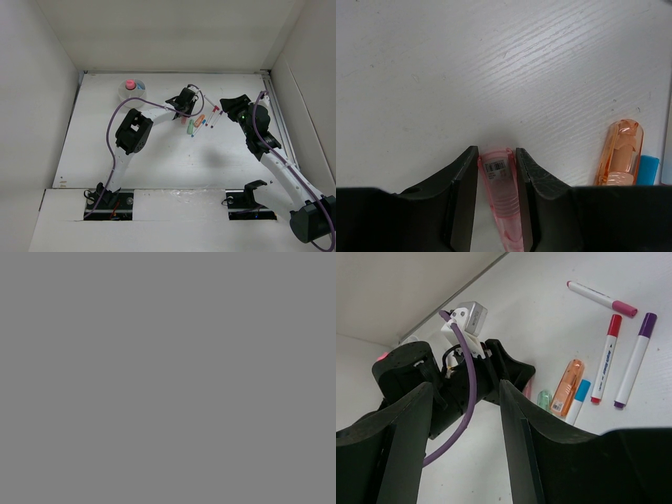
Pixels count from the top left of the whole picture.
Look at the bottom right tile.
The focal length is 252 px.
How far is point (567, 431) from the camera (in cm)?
7.3
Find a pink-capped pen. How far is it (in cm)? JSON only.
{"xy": [600, 298], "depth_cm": 36.0}
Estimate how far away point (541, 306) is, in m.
0.450
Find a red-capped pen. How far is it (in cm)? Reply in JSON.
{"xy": [605, 366], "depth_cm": 33.3}
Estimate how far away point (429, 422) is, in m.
0.136
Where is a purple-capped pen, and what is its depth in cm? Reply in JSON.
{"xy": [633, 360], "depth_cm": 30.8}
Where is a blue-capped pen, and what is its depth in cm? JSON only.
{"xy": [578, 397], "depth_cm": 34.8}
